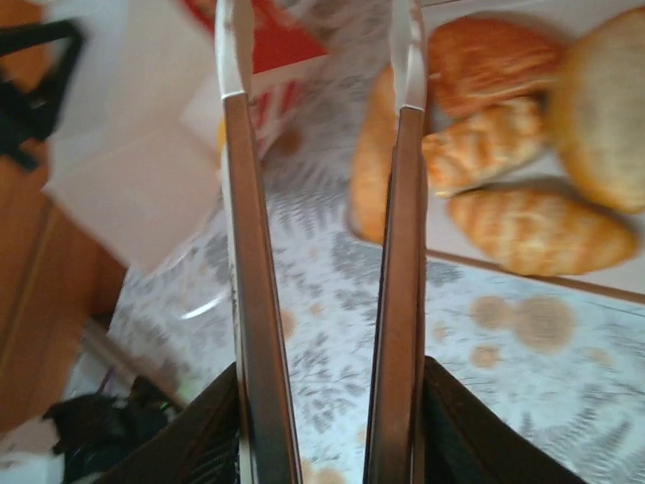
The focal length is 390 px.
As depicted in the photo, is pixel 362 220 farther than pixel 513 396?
Yes

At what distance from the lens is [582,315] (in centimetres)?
30.5

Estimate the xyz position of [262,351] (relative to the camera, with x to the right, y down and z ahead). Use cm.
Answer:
(-1.3, 2.1, 8.0)

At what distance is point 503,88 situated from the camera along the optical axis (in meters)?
0.34

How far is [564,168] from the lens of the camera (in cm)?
30.6

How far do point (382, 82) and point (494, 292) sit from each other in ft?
0.76

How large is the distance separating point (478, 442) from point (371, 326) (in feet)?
1.17

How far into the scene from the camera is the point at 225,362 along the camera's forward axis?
519 millimetres

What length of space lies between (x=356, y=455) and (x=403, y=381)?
14.25 inches

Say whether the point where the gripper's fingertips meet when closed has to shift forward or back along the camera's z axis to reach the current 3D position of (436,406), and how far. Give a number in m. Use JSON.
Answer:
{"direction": "back", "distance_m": 0.022}

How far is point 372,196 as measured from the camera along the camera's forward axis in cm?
37.8

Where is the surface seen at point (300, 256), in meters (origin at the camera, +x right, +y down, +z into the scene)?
(-0.028, 0.013, 0.478)

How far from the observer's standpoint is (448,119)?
38.6 cm

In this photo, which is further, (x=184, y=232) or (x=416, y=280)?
(x=184, y=232)

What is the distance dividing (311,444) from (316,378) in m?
0.07

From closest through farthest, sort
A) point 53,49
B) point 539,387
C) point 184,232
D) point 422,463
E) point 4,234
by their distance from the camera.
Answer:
point 422,463 → point 53,49 → point 539,387 → point 184,232 → point 4,234

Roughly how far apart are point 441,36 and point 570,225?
8.84 inches

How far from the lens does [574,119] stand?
0.916ft

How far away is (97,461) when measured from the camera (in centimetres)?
44.0

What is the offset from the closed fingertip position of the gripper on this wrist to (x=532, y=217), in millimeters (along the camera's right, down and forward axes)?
(155, -54, 198)

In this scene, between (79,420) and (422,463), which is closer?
(422,463)

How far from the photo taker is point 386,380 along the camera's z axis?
0.08 m

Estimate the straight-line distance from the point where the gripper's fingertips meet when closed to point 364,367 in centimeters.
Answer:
32.4

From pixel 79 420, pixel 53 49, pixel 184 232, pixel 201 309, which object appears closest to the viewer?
pixel 53 49

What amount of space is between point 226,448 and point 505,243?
285 millimetres

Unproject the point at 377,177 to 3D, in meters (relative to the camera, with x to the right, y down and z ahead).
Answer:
(0.051, -0.064, 0.374)

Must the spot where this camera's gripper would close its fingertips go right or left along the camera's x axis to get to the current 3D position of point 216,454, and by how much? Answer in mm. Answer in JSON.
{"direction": "left", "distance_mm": 21}
